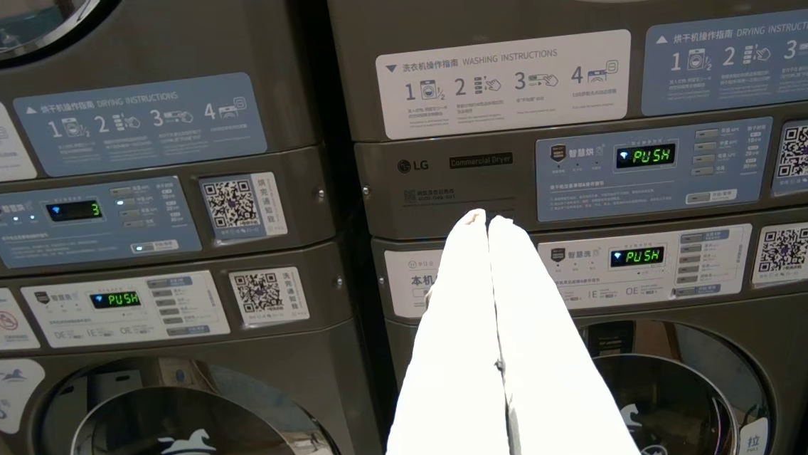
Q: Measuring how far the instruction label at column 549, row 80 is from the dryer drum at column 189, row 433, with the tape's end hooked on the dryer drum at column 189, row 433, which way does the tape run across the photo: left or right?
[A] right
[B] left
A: [A]
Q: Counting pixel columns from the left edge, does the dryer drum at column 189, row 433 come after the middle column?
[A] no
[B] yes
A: [A]
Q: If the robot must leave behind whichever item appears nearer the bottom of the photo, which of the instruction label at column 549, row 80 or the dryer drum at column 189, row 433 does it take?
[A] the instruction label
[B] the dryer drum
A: [A]
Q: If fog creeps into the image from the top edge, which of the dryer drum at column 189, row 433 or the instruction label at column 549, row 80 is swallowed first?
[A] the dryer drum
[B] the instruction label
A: [B]
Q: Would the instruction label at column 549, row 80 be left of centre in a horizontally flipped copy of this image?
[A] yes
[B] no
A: [A]
